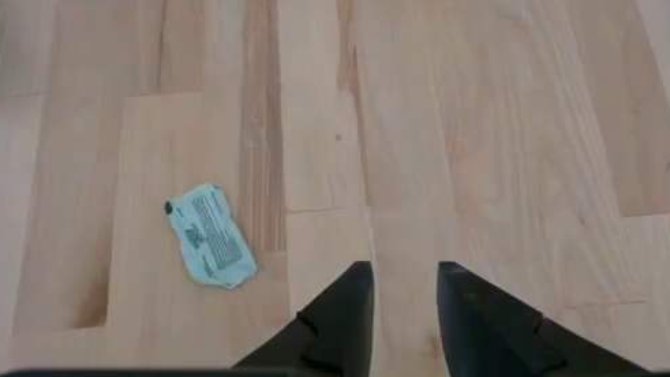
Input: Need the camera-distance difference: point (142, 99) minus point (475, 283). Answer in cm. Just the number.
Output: 17.6
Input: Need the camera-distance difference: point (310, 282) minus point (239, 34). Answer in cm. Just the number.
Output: -4.8
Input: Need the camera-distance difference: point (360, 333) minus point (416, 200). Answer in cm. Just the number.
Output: -16.6
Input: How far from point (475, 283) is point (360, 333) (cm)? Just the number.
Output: 3.0
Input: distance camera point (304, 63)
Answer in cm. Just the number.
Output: 27.0
